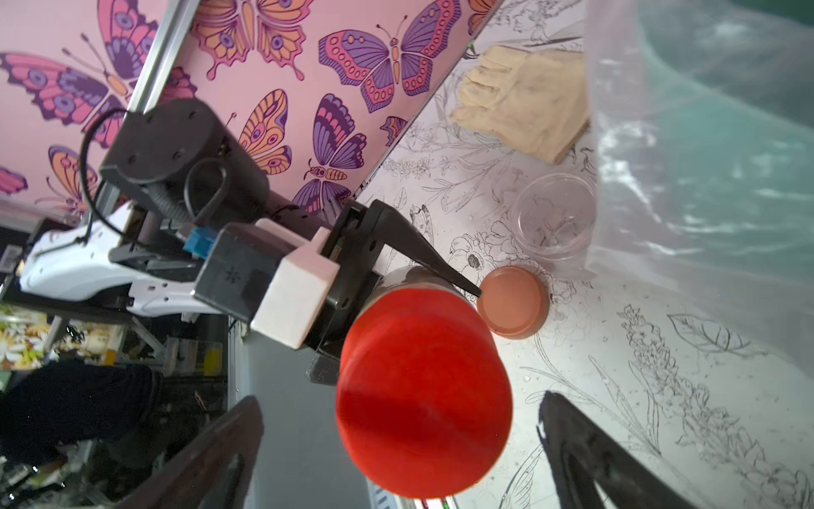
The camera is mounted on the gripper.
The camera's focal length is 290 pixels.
Compared with the jaws, the brown lid located at [512, 303] is further to the right in the image.
toward the red lid located at [422, 395], the camera-relative depth direction for the brown lid located at [512, 303]: closer
